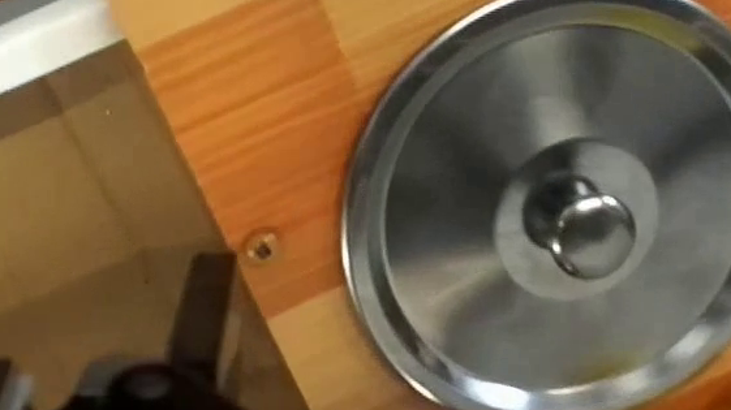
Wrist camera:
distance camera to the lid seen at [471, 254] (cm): 20.1
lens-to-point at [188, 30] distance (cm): 18.5
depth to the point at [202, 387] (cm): 11.5
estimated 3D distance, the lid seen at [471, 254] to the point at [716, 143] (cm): 5.6
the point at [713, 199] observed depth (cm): 20.5
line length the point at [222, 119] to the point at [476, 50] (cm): 5.3
